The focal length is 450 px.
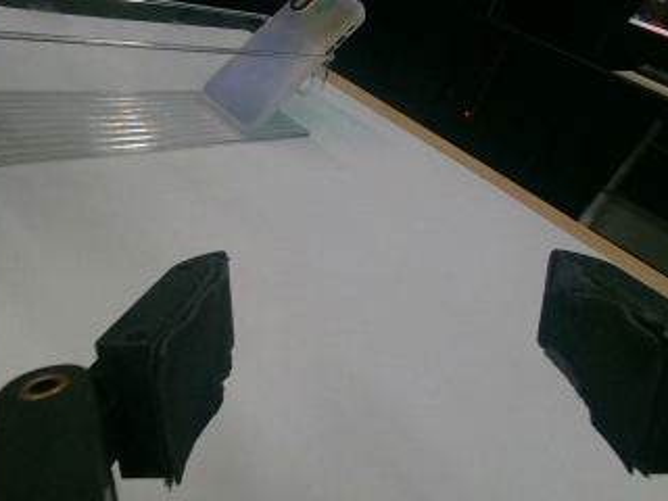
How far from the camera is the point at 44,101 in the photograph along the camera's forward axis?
12.76 inches

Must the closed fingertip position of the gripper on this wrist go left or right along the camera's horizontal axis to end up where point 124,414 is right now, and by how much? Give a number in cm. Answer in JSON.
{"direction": "left", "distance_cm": 4.0}

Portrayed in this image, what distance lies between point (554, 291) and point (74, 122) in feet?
1.080

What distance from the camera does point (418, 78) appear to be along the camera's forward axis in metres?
1.508

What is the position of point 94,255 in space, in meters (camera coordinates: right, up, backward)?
(-0.117, -0.003, -0.224)

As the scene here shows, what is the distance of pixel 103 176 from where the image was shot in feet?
0.905

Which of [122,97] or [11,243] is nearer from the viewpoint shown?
[11,243]

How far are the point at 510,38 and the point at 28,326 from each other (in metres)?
1.163

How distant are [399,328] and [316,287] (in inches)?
2.03

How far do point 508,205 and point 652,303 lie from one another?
1.217 feet

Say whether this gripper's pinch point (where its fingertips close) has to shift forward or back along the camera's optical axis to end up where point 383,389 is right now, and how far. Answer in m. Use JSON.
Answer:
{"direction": "forward", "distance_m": 0.099}

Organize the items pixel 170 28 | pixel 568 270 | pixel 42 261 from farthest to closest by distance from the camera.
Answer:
1. pixel 170 28
2. pixel 42 261
3. pixel 568 270

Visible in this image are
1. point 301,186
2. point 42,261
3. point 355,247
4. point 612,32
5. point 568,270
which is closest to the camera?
point 568,270

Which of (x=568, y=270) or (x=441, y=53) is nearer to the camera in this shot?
(x=568, y=270)

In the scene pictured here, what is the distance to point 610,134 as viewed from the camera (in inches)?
56.71

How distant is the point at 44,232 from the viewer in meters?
0.226

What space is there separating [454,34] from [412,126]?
1.002m

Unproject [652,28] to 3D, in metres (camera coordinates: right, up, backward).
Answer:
(0.926, 0.646, -1.282)

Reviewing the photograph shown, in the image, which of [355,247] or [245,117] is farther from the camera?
[245,117]

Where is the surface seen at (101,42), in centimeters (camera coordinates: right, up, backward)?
(-13.1, 11.7, -25.7)

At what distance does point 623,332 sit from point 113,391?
7.9 cm

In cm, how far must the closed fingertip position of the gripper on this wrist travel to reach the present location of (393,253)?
19.3

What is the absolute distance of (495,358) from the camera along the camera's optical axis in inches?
9.90

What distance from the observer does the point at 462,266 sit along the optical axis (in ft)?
1.041

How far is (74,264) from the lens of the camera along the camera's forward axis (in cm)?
21.6

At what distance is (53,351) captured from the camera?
0.178 meters

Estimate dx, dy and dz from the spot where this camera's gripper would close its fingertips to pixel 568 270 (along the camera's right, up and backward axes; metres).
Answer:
(0.035, 0.005, 0.022)
